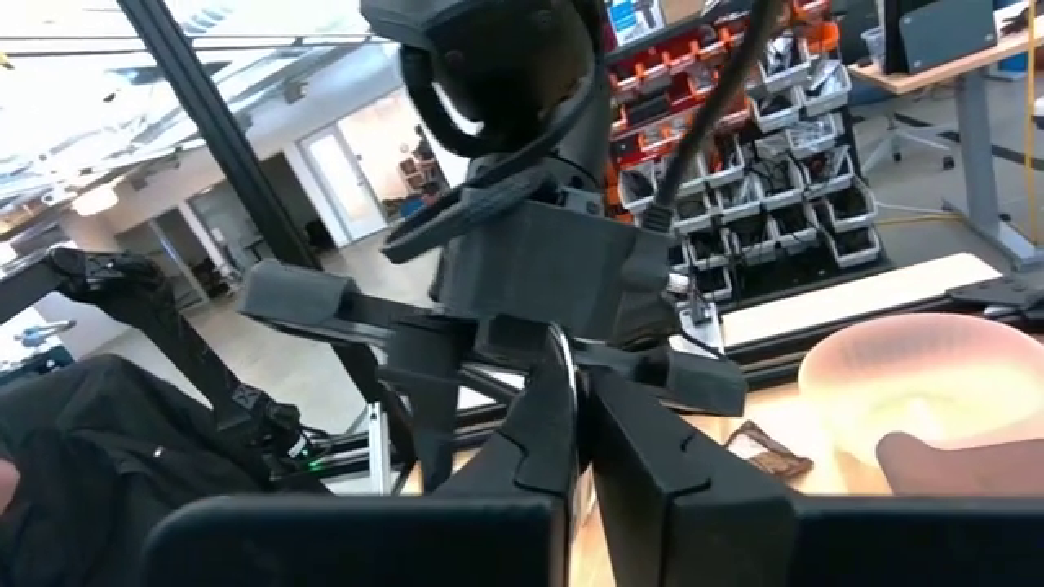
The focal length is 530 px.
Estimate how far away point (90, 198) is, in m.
4.355
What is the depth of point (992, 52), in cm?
159.4
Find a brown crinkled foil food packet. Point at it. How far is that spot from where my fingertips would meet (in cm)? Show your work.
Where the fingertips would meet: at (575, 387), depth ≈ 10.9 cm
Brown crinkled foil food packet: at (752, 445), depth ≈ 51.4 cm
Forward = object depth − fingertip depth = 51.4 − 10.9 = 40.5 cm
Right of the fingertips ≈ 21.3 cm
Down from the fingertips ≈ 12.7 cm
Distance = √(forward² + right² + down²) = √(40.5² + 21.3² + 12.7²) = 47.5 cm
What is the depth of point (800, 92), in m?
1.840
